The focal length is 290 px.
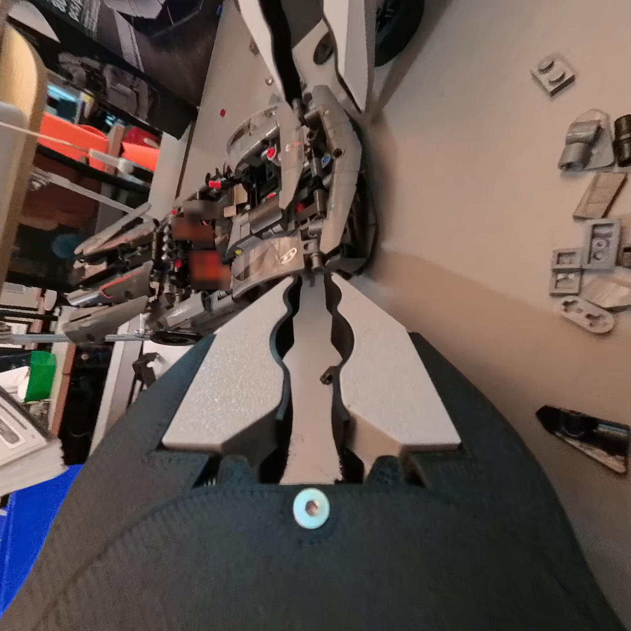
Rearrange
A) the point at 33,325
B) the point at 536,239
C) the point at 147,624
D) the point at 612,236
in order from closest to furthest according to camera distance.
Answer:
the point at 147,624, the point at 612,236, the point at 536,239, the point at 33,325

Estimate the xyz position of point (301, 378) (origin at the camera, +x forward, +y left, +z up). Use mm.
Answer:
(190, 9, -41)

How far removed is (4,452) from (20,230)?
3.542ft

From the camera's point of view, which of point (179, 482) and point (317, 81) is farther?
point (317, 81)

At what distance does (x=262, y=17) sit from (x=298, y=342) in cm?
19.1

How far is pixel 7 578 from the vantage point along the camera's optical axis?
30.0 cm

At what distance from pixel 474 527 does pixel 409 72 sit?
0.210m

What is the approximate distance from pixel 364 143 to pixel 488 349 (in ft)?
0.464

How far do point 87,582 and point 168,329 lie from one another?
0.217 metres

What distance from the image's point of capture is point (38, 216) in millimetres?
940

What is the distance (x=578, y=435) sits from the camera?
0.302ft

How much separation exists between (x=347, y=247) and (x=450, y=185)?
2.22 inches

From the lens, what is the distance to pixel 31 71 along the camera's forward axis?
0.210m

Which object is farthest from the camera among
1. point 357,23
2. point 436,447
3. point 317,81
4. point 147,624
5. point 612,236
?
point 317,81

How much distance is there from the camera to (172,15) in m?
0.370

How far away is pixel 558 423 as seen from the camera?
9.8 cm

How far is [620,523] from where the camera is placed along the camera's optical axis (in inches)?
3.48

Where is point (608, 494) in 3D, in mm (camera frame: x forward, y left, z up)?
(91, -89, -54)

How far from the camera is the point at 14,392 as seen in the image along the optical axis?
1590 millimetres

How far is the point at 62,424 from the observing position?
1437mm

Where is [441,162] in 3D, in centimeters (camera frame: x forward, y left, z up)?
(14.2, -6.3, 7.6)

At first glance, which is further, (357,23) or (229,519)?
(357,23)

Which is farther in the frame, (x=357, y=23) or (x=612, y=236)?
(x=357, y=23)
